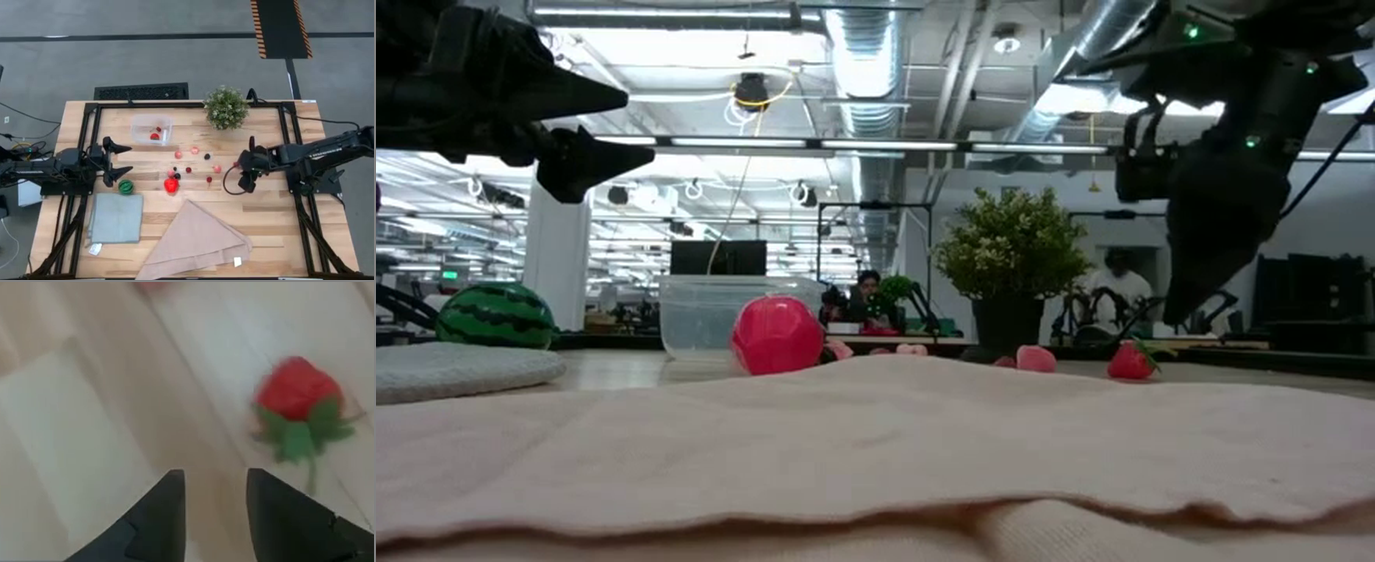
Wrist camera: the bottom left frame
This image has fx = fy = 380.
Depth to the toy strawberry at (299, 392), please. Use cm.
14.2 cm

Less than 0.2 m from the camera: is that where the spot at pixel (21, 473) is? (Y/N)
Y

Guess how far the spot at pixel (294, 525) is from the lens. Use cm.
7.2 cm

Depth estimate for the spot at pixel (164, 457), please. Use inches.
6.1 in

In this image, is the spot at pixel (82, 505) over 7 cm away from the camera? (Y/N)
Y

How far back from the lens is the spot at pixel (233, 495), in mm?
151 mm

